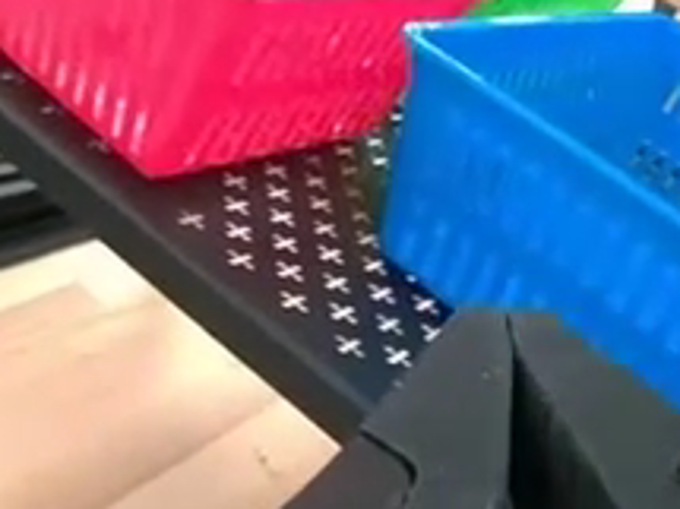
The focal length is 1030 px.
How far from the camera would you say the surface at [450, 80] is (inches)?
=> Estimated at 8.3 inches.
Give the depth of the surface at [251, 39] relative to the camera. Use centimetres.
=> Roughly 21.3 centimetres.
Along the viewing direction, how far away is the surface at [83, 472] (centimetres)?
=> Roughly 34.7 centimetres from the viewpoint.
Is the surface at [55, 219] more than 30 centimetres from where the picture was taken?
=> yes
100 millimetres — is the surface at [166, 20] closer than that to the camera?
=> no
